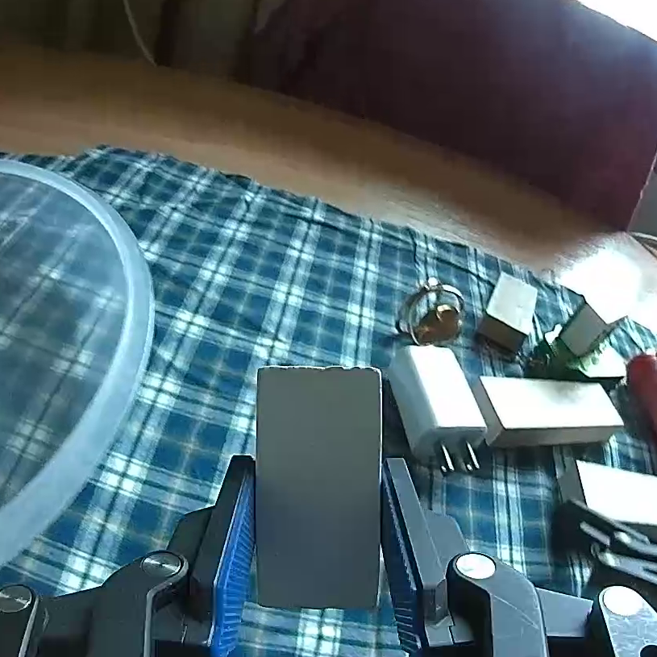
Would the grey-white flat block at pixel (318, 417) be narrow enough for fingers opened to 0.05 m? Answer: Yes
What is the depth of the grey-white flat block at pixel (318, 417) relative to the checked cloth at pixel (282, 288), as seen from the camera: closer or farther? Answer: closer
